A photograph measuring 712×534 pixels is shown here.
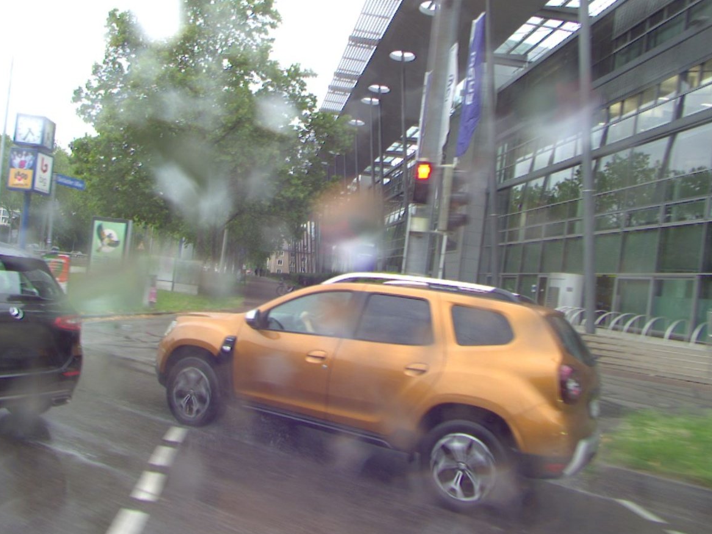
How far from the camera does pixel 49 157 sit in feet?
63.2

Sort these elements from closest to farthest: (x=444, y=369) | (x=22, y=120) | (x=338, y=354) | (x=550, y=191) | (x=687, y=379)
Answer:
(x=444, y=369)
(x=338, y=354)
(x=687, y=379)
(x=22, y=120)
(x=550, y=191)

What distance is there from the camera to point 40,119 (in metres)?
18.8

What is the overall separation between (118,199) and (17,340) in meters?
28.9

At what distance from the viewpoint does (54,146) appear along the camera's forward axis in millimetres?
19689

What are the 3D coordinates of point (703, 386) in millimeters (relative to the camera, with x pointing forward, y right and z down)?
(15545, 8335, 2808)

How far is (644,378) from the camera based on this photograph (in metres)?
15.8

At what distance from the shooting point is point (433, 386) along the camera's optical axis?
15.6 ft

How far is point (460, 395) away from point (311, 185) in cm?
3238

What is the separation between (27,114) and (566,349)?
19425 millimetres

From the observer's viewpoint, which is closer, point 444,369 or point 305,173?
point 444,369

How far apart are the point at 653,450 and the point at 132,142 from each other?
28.2 metres

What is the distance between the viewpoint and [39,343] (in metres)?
4.15

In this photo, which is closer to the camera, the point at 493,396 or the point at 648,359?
the point at 493,396

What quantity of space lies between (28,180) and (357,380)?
696 inches

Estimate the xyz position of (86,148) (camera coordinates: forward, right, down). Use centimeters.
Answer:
(3000, -1393, -592)

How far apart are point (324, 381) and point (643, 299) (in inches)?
1028

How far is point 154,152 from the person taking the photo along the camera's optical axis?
91.4ft

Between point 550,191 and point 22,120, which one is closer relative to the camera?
point 22,120

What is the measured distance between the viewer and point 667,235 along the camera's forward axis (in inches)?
1070

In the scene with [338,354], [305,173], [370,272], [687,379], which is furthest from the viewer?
[305,173]

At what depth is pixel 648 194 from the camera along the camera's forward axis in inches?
1482

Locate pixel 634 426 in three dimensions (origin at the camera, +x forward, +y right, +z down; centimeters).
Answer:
(785, 342, 192)
